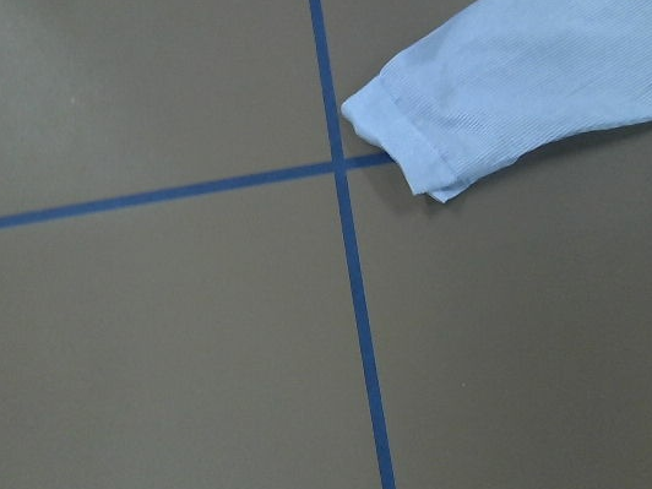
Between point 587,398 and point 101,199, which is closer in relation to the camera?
point 587,398

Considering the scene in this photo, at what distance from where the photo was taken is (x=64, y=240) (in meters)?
0.468

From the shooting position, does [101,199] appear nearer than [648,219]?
No

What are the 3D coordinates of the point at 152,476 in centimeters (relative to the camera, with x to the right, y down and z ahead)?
(-13.4, 17.9, 44.0)

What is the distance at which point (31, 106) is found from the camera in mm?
484

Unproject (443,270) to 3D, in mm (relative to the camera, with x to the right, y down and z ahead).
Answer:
(90, 20, 444)

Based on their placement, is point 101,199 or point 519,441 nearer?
point 519,441

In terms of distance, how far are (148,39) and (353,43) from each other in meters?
0.176

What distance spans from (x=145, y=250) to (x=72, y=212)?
7.1 centimetres

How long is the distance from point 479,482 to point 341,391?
0.119 meters

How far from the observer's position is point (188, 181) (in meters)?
0.465

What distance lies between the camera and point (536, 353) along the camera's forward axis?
0.431 meters

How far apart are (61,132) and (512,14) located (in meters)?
0.387

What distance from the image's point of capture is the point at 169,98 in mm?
476

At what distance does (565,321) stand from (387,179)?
0.563ft

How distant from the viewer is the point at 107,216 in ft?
1.534

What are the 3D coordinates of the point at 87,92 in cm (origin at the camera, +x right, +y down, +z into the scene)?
(-20.4, -13.0, 48.2)

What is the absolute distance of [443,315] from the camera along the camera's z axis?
0.439 meters

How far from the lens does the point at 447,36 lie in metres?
0.461

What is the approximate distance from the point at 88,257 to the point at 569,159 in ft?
1.287

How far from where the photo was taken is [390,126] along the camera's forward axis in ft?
1.473
